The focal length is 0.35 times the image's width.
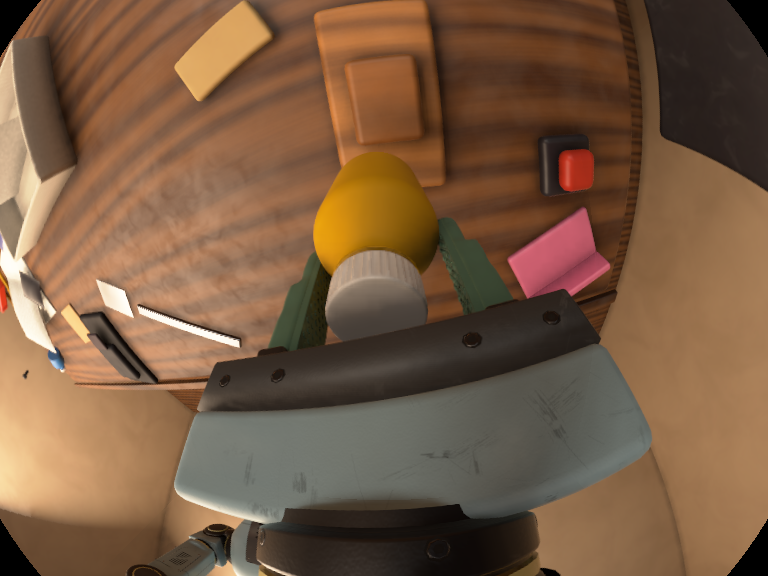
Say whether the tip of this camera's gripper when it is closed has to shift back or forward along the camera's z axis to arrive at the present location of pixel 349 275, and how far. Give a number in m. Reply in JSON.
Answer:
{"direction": "back", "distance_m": 0.069}

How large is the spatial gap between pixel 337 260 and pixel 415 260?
0.032 m

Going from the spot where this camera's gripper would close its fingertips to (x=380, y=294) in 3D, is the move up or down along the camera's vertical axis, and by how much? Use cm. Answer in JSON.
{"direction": "down", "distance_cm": 2.4}

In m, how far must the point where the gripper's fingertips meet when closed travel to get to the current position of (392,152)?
0.126

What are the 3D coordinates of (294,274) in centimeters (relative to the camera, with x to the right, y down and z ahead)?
(-11.0, -1.7, 32.0)

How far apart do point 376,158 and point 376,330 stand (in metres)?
0.111

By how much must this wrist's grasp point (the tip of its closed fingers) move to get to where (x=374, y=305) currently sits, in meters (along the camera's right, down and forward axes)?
(-0.002, 0.028, -0.067)

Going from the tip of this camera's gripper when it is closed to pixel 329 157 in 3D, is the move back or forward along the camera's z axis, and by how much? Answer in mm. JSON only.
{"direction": "forward", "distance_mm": 87}

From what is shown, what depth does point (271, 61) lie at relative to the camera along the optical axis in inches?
6.76

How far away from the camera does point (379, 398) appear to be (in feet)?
0.176

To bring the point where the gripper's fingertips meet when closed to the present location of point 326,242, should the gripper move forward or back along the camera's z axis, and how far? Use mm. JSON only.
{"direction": "back", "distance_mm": 36}

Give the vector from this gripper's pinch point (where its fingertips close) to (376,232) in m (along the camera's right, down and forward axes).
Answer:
(-0.002, 0.001, -0.049)

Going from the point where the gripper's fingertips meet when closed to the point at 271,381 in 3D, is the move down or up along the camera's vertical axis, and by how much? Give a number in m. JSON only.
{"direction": "down", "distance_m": 0.047}

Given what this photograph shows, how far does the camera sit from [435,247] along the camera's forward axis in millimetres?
128

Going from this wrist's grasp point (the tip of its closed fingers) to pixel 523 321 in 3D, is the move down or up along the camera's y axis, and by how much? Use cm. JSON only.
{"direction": "down", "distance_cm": 3.0}

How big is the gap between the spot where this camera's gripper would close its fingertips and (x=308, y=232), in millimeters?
164

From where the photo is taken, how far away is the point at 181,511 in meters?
1.329

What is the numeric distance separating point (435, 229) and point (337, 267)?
5.3 cm

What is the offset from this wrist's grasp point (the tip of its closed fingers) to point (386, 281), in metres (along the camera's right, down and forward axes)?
(0.001, 0.020, -0.073)

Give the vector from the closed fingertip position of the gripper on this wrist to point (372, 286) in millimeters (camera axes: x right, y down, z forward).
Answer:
(-3, 22, -72)
